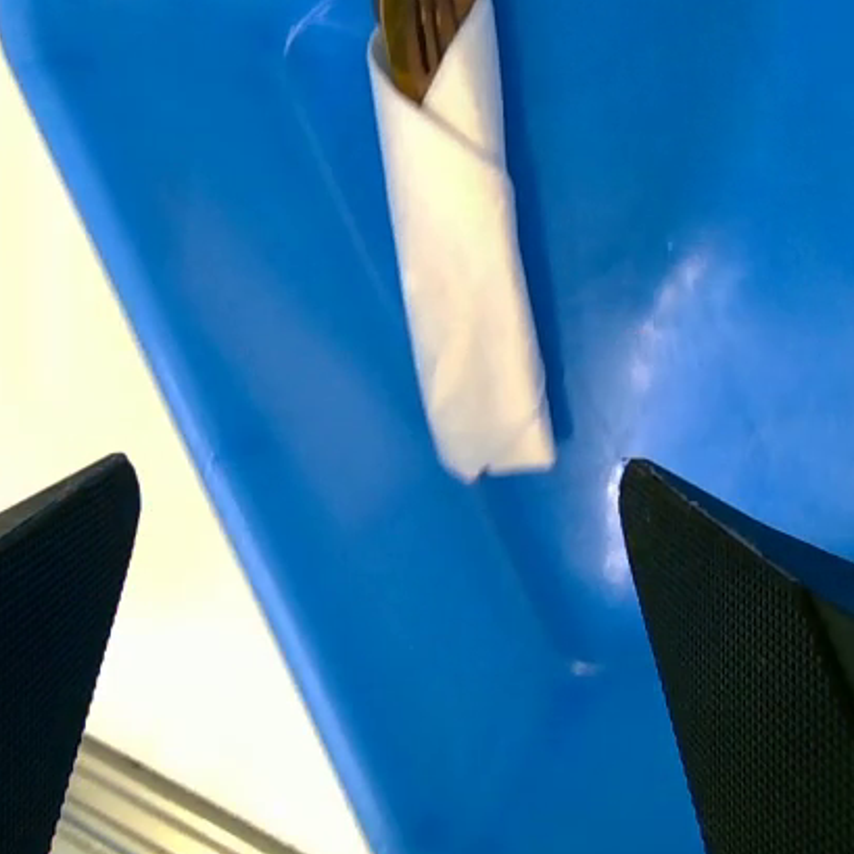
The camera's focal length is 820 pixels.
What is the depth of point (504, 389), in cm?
32.7
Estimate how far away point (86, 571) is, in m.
0.121
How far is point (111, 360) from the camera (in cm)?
45.8
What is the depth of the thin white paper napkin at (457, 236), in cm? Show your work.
True size ≈ 15.7 cm
Opposite edges: (435, 75), (491, 472)
Size in pixels = √((491 − 435)² + (472 − 75)²) = 401 px
Distance = focal length × true size / size in pixels = 820 × 15.7 / 401 = 32.1 cm
